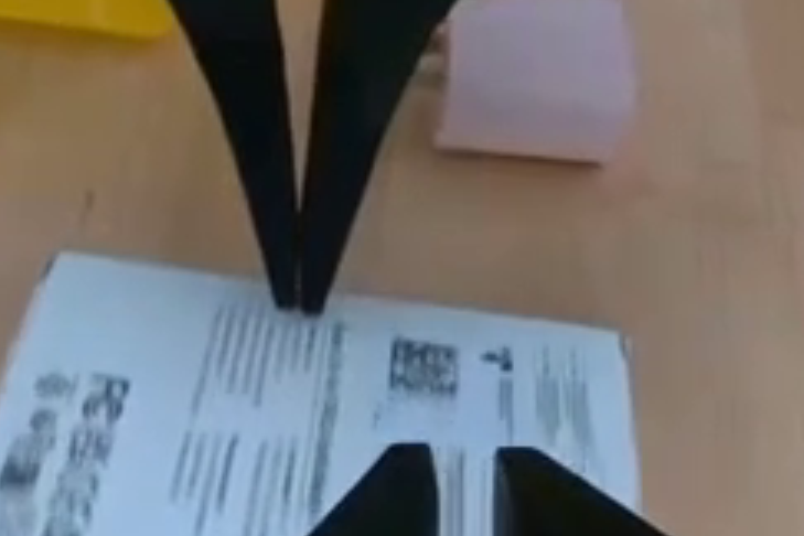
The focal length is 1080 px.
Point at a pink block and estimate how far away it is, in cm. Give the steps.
Pixel: (540, 97)
Edge pixels: (447, 64), (632, 80)
Span in the image = √((632 − 447)² + (80 − 64)²) = 186 px
Physical span ≈ 4.1 cm
Depth = focal length × physical span / span in the image = 1080 × 4.1 / 186 = 23.8 cm
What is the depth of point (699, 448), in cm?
20.9
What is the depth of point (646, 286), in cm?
23.2
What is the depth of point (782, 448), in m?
0.210
